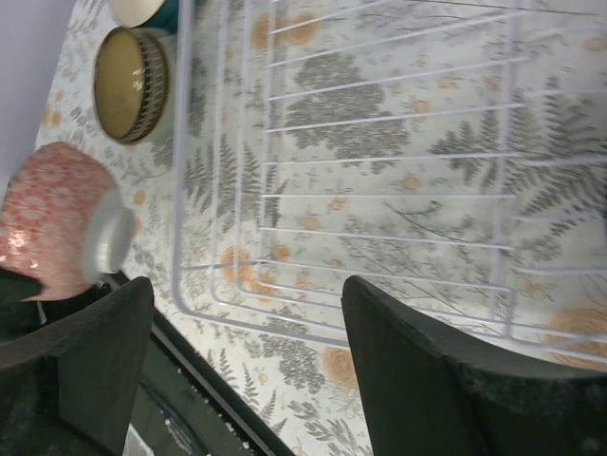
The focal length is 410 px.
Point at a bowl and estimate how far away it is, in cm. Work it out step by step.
Pixel: (135, 59)
Endpoints: (132, 144), (134, 30)
Size in pixels = sqrt((134 - 132)^2 + (144 - 30)^2) = 114 px
Physical size: about 10.9 cm
Distance = focal length * physical size / size in pixels = 410 * 10.9 / 114 = 39.2 cm
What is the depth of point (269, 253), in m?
0.406
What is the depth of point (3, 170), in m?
0.726
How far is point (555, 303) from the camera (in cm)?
27.0
